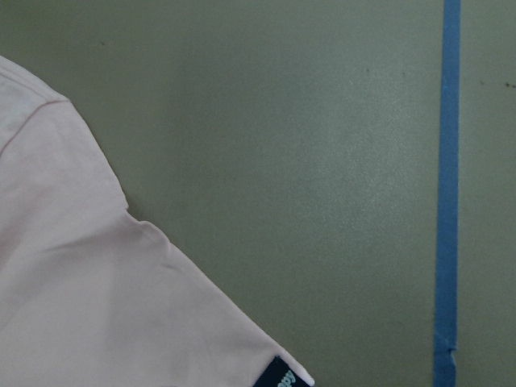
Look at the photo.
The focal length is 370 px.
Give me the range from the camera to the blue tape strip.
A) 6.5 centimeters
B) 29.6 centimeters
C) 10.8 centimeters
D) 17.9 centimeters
D
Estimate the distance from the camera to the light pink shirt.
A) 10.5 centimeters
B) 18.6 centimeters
B
